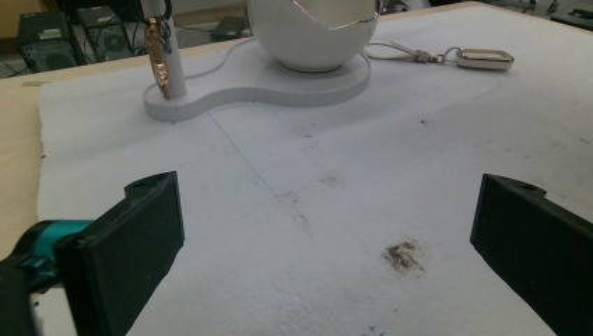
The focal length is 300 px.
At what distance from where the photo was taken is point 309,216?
20.1cm

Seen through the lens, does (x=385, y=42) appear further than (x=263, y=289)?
Yes

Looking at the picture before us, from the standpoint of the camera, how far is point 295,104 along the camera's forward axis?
0.300m

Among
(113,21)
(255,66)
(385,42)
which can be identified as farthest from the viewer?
(113,21)

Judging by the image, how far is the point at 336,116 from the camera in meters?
0.291

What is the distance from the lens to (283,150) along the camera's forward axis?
25.1 centimetres

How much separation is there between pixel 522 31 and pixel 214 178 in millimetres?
593

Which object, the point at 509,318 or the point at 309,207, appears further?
the point at 309,207

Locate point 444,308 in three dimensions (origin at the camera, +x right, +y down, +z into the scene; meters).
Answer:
(0.078, 0.074, 0.159)

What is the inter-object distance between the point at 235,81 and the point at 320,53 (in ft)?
0.292

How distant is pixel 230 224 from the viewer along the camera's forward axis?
0.193m

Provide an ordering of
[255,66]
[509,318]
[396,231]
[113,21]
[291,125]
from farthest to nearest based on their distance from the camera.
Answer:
[113,21]
[255,66]
[291,125]
[396,231]
[509,318]

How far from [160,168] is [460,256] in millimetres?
214

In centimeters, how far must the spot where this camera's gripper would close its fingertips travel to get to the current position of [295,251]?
8.0

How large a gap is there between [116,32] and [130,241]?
1658 mm

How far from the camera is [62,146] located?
243mm

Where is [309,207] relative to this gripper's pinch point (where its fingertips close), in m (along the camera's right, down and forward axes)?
(-0.001, 0.020, 0.093)

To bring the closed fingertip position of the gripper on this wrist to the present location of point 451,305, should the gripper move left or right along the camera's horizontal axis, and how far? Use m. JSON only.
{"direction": "right", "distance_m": 0.072}

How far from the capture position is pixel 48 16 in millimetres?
1323

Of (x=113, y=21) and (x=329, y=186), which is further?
(x=113, y=21)

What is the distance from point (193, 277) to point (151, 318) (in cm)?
2.7

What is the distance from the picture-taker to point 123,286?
0.205 feet

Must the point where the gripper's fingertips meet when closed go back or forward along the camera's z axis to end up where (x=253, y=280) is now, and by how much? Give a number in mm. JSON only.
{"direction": "forward", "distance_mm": 53}

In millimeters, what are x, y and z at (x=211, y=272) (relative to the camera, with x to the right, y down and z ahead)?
(-47, 58, 169)

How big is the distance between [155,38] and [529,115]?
0.358 metres

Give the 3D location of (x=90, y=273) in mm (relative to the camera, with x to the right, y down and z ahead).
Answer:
(-37, 19, 54)

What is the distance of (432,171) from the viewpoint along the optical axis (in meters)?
0.239
